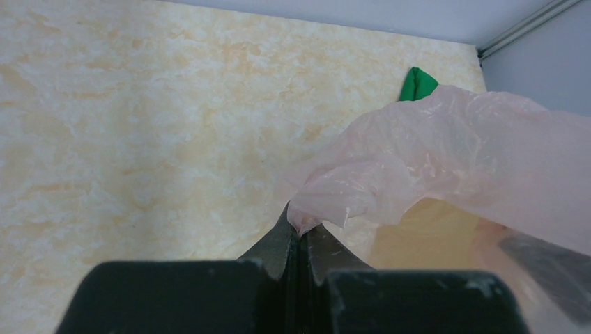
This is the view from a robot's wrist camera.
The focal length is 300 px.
Estimate the camera's range to point (145, 39). [centimeters] No need to be exact.
51 centimetres.
How far is it from point (559, 87) over to point (392, 275) (centimeters)? No need to be exact.
95 centimetres.
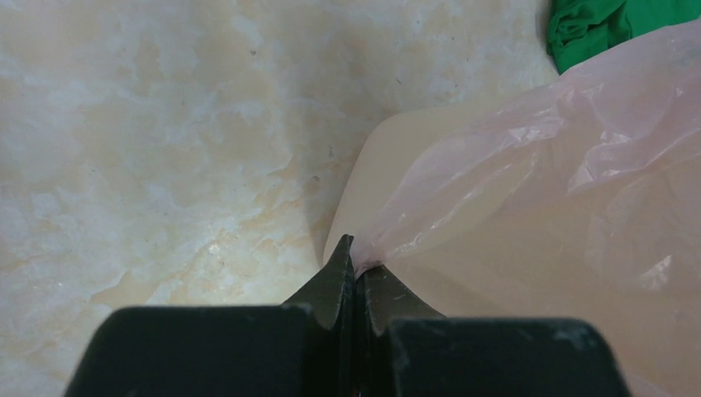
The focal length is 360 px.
Estimate the camera's range to point (337, 293). [centimeters] No need to be exact.
9 centimetres.
How far is it from point (254, 186) over to point (100, 301) (centimeters)? No need to be exact.
13 centimetres.
